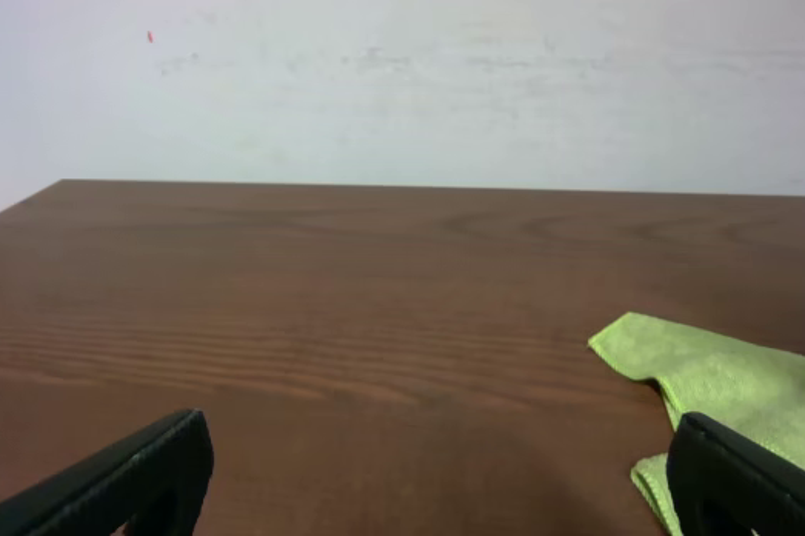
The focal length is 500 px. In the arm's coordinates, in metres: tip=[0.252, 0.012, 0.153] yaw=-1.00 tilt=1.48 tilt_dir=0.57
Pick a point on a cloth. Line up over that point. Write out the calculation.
Cloth: pixel (790, 399)
Where the gripper would land: below the image
Error right in the image ≈ 0.229 m
Error up in the image ≈ 0.163 m
Image right, in the arm's axes = (cos(yaw), sin(yaw)) = (cos(-1.00), sin(-1.00)) = (0.540, -0.841)
Image up, in the arm's axes = (-sin(yaw), cos(yaw)) = (0.841, 0.540)
Move = error right × image right + error up × image up = 0.229 × (0.540, -0.841) + 0.163 × (0.841, 0.540) = (0.261, -0.105) m
Goal = tip + move = (0.252, 0.012) + (0.261, -0.105) = (0.513, -0.093) m
Length of the move = √(0.261² + (-0.105)²) = 0.281 m
Lined up before the move (within 0.02 m)? 0.281 ≥ 0.02, so no
